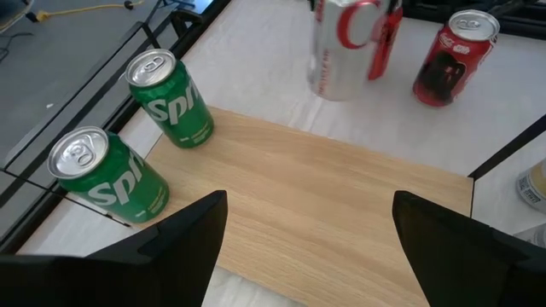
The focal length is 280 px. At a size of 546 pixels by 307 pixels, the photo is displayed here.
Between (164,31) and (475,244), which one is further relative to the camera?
(164,31)

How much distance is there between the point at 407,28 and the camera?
1.770 ft

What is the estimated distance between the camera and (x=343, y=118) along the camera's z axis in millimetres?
447

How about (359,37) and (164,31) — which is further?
(164,31)

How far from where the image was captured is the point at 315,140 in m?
0.371

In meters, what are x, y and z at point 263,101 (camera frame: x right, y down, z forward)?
(-0.021, -0.095, 0.482)

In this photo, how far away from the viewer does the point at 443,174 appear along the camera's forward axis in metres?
0.327

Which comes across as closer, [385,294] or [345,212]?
[385,294]

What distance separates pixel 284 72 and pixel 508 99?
0.366 meters

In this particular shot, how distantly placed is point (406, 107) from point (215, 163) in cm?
31.4

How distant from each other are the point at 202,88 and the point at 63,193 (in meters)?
0.283

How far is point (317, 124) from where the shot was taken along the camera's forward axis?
44.7 cm

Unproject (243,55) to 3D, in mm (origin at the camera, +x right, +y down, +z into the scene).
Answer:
(-63, -200, 548)

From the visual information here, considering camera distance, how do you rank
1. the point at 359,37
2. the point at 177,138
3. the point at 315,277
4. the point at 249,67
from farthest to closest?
the point at 249,67 → the point at 177,138 → the point at 315,277 → the point at 359,37

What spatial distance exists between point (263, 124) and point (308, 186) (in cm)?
11.7

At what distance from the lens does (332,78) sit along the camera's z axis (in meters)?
0.299

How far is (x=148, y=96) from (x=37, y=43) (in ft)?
10.231

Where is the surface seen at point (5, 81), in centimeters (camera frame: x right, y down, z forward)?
(-220.4, -61.2, 223.6)

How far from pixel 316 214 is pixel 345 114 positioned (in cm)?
19.9

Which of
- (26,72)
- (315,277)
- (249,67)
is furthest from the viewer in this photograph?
(26,72)

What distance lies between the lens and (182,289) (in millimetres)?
73

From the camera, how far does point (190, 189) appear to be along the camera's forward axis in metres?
0.353

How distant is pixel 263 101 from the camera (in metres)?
0.483
